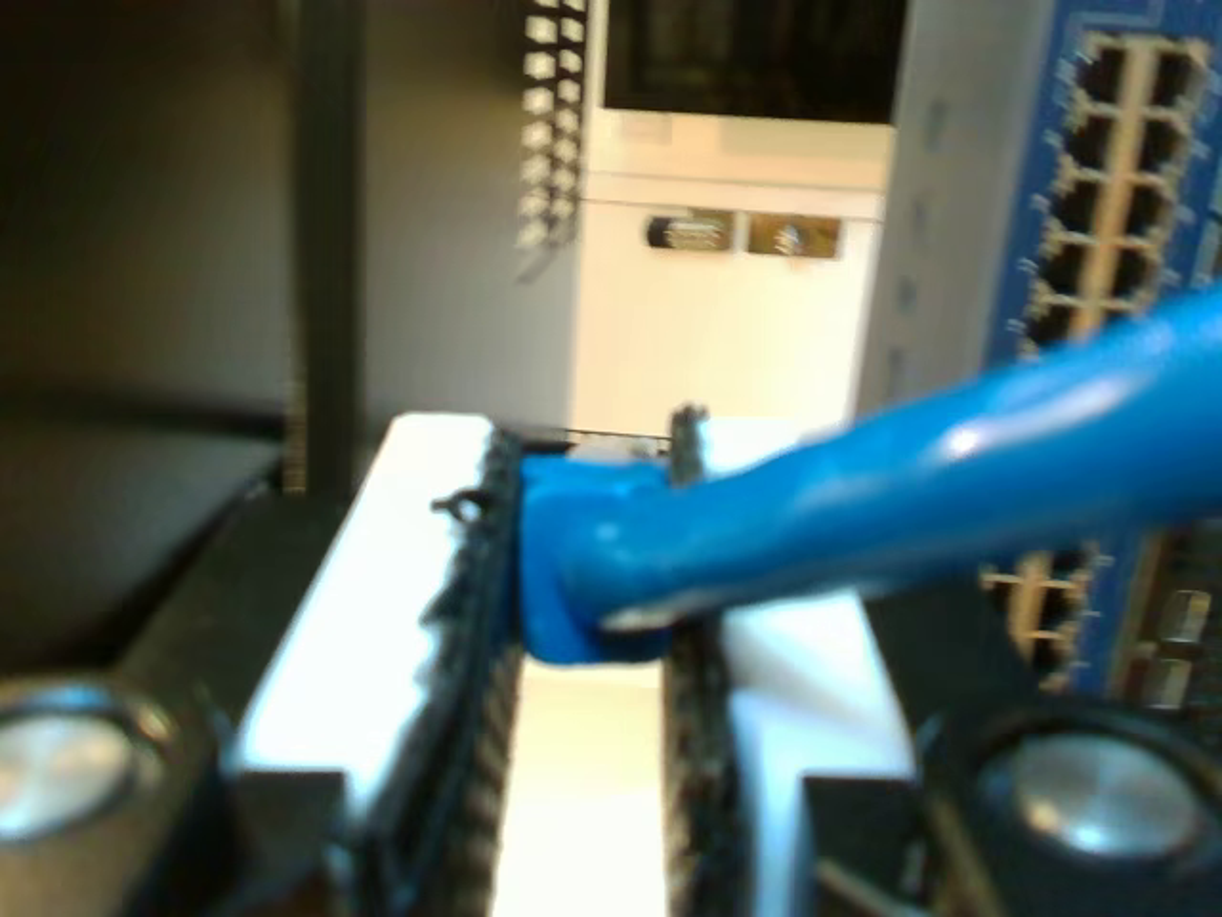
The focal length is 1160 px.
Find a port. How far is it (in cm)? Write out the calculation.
Position in the image: (1075, 209)
Endpoints: (1075, 182), (1075, 232)
Apparent size = 232 − 182 = 50 px
True size ≈ 1.1 cm
Depth = focal length × true size / apparent size = 1160 × 1.1 / 50 = 25.5 cm
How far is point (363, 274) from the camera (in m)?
0.30
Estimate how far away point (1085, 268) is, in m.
0.26
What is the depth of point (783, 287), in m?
2.94
